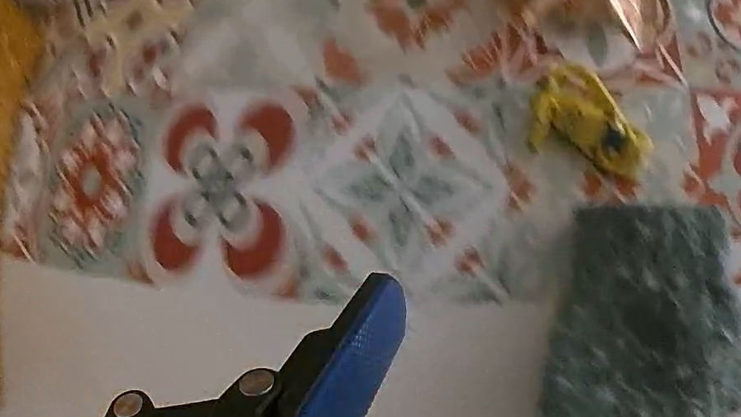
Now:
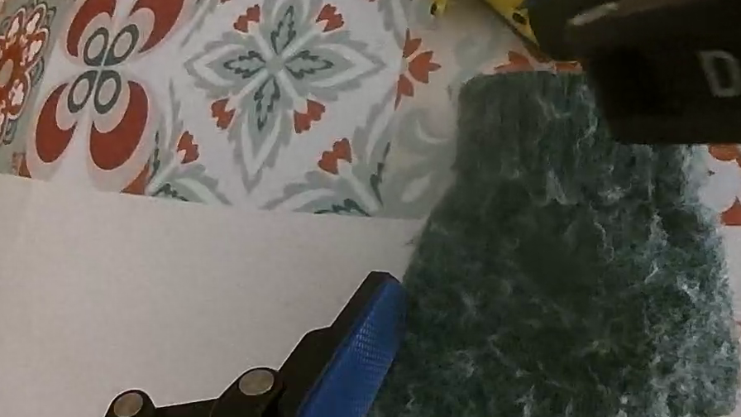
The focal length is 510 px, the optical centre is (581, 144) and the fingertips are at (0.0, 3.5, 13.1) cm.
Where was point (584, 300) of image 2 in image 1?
[670, 346]
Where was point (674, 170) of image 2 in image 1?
[714, 261]
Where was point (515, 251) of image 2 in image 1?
[623, 319]
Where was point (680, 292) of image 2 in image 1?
[724, 338]
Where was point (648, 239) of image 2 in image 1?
[703, 305]
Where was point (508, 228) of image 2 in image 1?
[618, 305]
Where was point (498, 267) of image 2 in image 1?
[615, 330]
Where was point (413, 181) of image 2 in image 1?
[532, 274]
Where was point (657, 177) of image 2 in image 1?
[705, 266]
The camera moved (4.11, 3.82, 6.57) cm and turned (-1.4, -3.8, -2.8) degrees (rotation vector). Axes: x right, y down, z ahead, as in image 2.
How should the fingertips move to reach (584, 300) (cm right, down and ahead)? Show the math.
Same point in image 1: (670, 346)
Lens distortion: too large to triangulate
Depth by eye ≈ 11.6 cm
Right of the camera ≈ 0.1 cm
Down from the camera ≈ 3.7 cm
From the fingertips = (right, down, depth) - fingertips = (0.1, 3.7, 11.6) - (0.0, 3.5, 13.1) = (0.1, 0.2, -1.5) cm
Between the fingers? yes
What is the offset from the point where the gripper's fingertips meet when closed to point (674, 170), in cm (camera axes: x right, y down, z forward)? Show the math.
Same point in image 1: (714, 261)
Lens distortion: too large to triangulate
Depth by eye ≈ 12.3 cm
Right of the camera = (x - centre x) * depth / focal length = (674 - 581) * 12.3 / 510 = 2.2 cm
Down from the camera = (y - centre y) * depth / focal length = (170 - 144) * 12.3 / 510 = 0.6 cm
From the fingertips = (right, down, depth) - fingertips = (2.2, 0.6, 12.3) - (0.0, 3.5, 13.1) = (2.2, -2.9, -0.8) cm
Between the fingers? no
